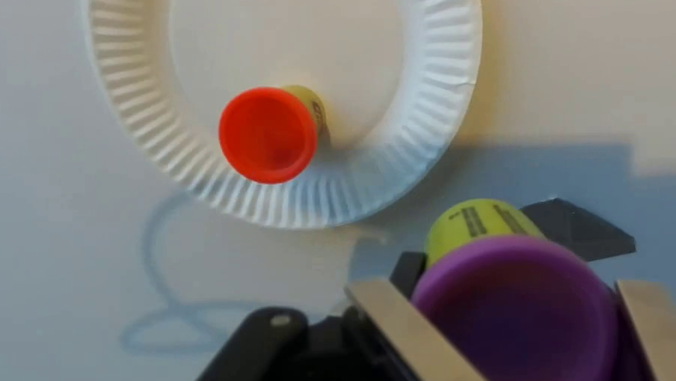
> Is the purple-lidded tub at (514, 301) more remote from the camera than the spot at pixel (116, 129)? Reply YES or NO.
NO
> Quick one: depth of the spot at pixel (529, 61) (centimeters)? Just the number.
29.4
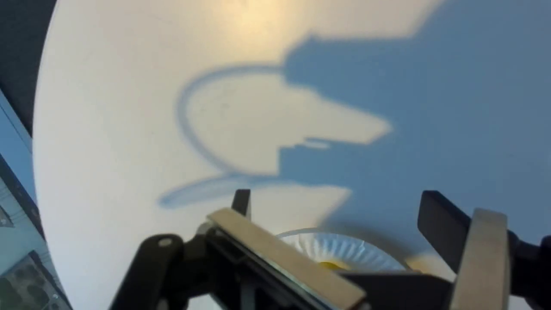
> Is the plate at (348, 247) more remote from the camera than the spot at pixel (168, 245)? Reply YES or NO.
YES
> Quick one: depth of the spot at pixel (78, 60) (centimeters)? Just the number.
27.5
